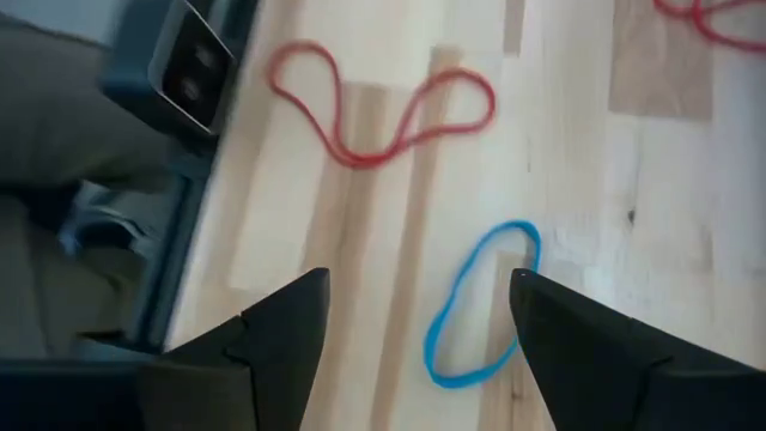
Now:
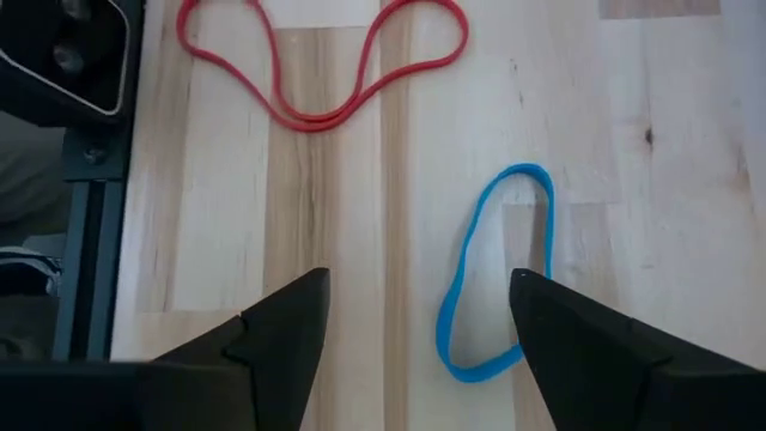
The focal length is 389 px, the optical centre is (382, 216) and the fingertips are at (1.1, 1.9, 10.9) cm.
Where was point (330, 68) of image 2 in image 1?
[380, 119]
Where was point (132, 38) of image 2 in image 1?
[231, 73]
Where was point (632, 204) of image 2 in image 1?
[607, 269]
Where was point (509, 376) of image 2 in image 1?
[479, 389]
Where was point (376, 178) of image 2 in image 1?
[400, 212]
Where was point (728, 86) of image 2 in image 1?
[708, 184]
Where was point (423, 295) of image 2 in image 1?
[421, 313]
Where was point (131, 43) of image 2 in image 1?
[231, 77]
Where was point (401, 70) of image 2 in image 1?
[435, 129]
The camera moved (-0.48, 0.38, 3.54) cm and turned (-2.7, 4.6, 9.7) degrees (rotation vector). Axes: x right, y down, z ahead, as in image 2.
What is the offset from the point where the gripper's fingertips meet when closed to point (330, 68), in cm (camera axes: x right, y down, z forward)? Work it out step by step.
Match in image 1: (380, 119)
Lens distortion: small
Corrected for the turn = (380, 119) rotated by (2.7, -4.6, -9.7) degrees = (330, 103)
Parallax in y = 103 - 68 = 35 px
Pixels from centre = 103 - 216 = -113 px
Depth = (focal length * move down - pixels from centre * move ahead) / parallax = (389 * 0.38 - (-113) * 3.54) / 35 = (147.82 - (-400.02)) / 35 = 547.84 / 35 = 15.7 cm
Right of the camera = (x - centre x) * depth / focal length = (330 - 382) * 15.7 / 389 = -2.1 cm
Down from the camera = (y - centre y) * depth / focal length = (68 - 216) * 15.7 / 389 = -6.0 cm
From the fingertips = (right, down, depth) - fingertips = (-2.1, -6.0, 15.7) - (1.1, 1.9, 10.9) = (-3.2, -7.9, 4.8) cm
Would closing now pinch that exact spot? no
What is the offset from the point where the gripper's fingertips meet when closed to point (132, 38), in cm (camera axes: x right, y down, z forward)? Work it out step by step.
Match in image 1: (231, 73)
Lens distortion: small
Corrected for the turn = (231, 73) rotated by (2.7, -4.6, -9.7) degrees = (166, 78)
Parallax in y = 78 - 38 = 40 px
Pixels from centre = 78 - 216 = -138 px
Depth = (focal length * move down - pixels from centre * move ahead) / parallax = (389 * 0.38 - (-138) * 3.54) / 40 = (147.82 - (-488.52)) / 40 = 636.34 / 40 = 15.9 cm
Right of the camera ~ -10.4 cm
Down from the camera ~ -7.3 cm
From the fingertips = (right, down, depth) - fingertips = (-10.4, -7.3, 15.9) - (1.1, 1.9, 10.9) = (-11.5, -9.2, 5.0) cm
Would closing now pinch that exact spot? no
